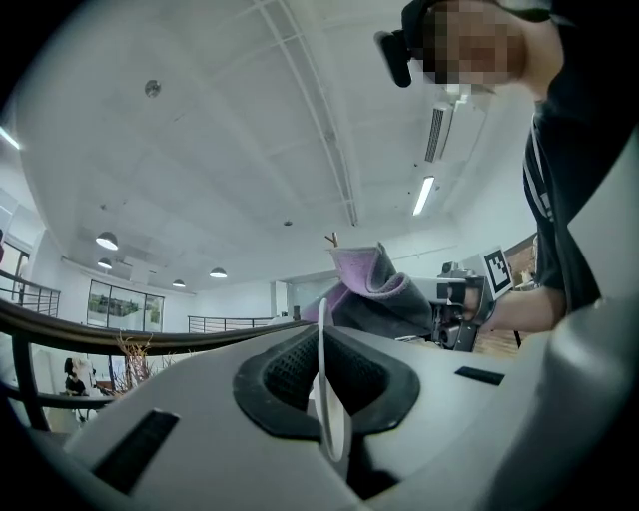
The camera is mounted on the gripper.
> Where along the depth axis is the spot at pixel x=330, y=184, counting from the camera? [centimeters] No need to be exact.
About 315 centimeters.
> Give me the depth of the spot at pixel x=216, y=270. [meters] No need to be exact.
It's about 3.98 meters away.
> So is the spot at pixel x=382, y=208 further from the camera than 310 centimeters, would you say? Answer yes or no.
Yes.
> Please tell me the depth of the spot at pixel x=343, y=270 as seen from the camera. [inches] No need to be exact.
Depth: 7 inches.
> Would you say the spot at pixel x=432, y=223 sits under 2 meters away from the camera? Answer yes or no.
No.
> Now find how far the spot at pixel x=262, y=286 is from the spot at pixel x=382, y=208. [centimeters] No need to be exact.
452 centimeters or so.
